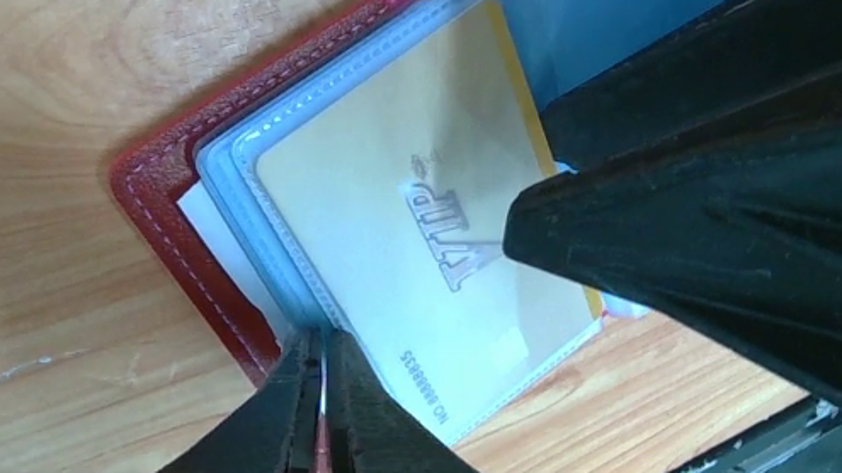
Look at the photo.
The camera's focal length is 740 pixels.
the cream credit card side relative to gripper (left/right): Right
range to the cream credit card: 5 inches
